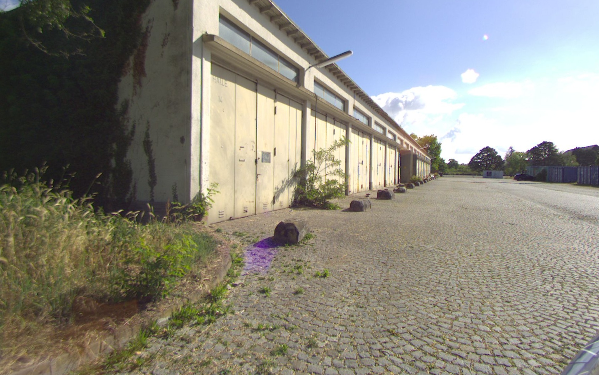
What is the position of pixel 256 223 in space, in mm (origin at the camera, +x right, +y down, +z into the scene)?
(-1003, 811, 8418)

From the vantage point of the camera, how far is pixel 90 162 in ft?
27.1

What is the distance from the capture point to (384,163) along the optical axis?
29.1 metres

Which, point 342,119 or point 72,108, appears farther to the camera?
point 342,119

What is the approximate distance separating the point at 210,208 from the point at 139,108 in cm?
259

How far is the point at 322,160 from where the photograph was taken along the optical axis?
13.1 metres

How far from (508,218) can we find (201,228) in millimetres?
9623

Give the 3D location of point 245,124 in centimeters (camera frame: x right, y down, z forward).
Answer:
(-142, -159, 923)

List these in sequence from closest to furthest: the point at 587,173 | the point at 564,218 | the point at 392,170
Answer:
the point at 564,218 < the point at 392,170 < the point at 587,173

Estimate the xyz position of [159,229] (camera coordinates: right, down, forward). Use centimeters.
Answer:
(-240, 68, 617)

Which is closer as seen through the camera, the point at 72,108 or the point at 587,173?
the point at 72,108

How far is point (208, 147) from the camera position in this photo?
25.3ft

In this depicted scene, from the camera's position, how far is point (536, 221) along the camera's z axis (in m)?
10.8

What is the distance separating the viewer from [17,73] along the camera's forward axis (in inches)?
360

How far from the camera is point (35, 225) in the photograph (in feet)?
12.6

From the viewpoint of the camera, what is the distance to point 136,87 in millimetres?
7685

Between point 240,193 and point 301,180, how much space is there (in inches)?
161

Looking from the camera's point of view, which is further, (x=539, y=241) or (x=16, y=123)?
(x=16, y=123)

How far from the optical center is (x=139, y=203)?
7.60 metres

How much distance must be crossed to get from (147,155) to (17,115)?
3.74 meters

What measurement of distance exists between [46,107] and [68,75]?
1264 mm

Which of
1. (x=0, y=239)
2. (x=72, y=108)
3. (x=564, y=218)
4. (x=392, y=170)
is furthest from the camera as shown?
(x=392, y=170)

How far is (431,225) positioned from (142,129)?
7.19m
